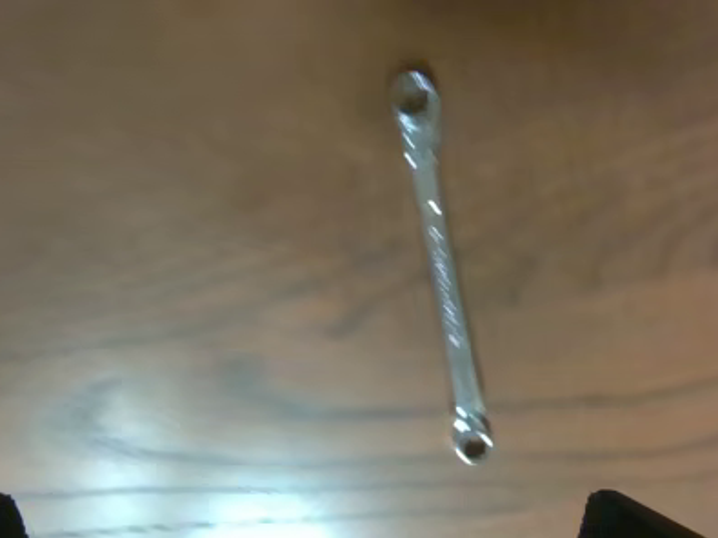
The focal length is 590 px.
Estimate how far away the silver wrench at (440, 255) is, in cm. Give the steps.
Physical size ~ 17.0 cm
Opposite edges: (411, 71), (473, 464)
Size in the image = sqrt((473 - 411)**2 + (464 - 71)**2) = 398 px
Distance from the camera = focal length * physical size / size in the image = 590 * 17.0 / 398 = 25.2 cm
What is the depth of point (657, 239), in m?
0.247
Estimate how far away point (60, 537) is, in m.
0.286
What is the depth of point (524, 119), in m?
0.241
